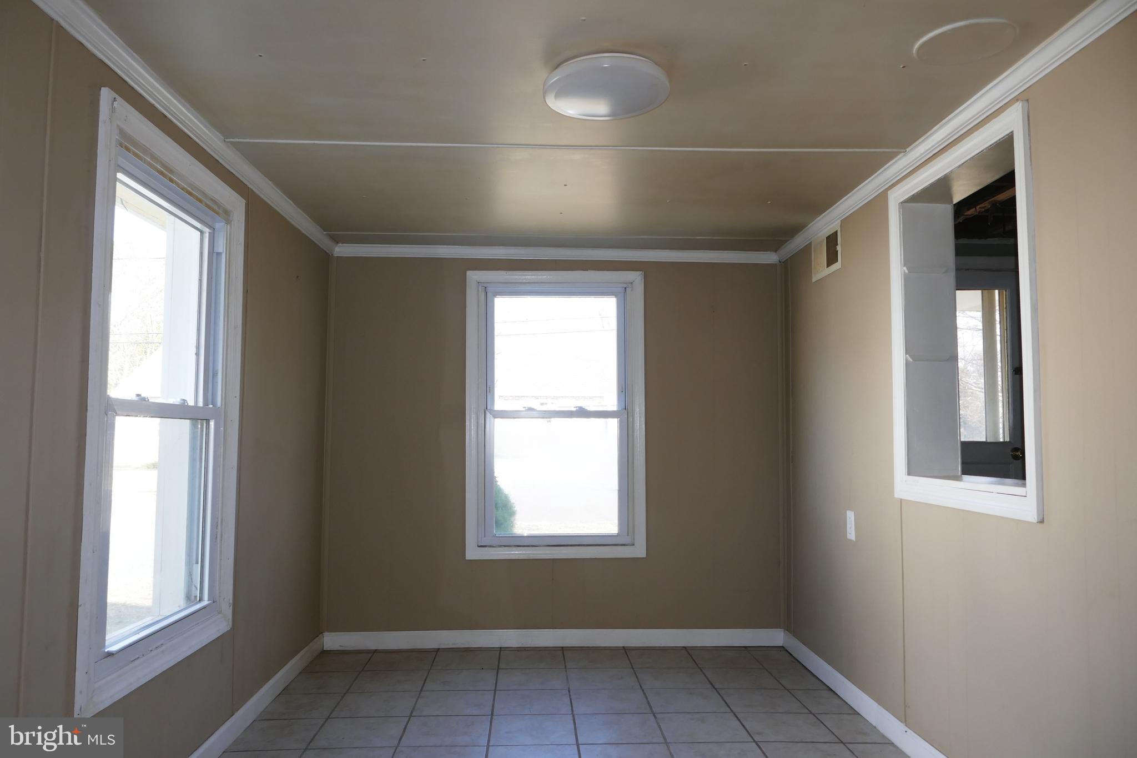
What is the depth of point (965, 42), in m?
1.972
